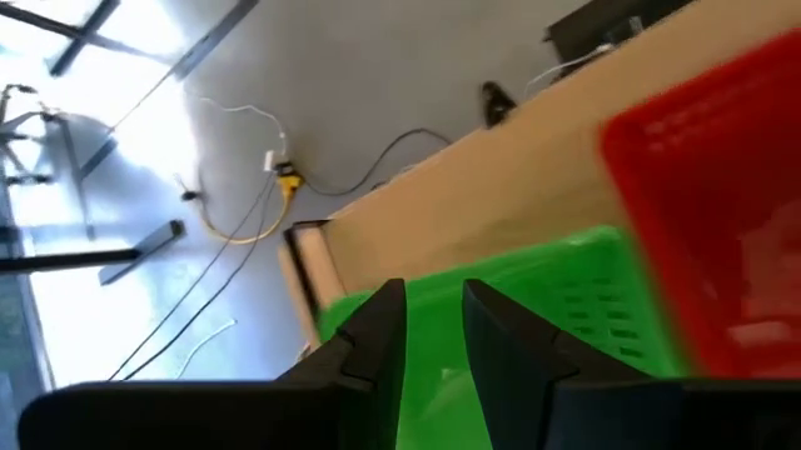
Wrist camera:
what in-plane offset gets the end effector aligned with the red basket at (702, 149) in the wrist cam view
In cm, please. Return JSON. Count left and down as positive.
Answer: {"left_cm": -12.8, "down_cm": -2.6}
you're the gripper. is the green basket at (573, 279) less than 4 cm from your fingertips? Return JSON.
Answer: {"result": false}
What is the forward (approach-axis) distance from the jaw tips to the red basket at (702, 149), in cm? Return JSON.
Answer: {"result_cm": 9.1}
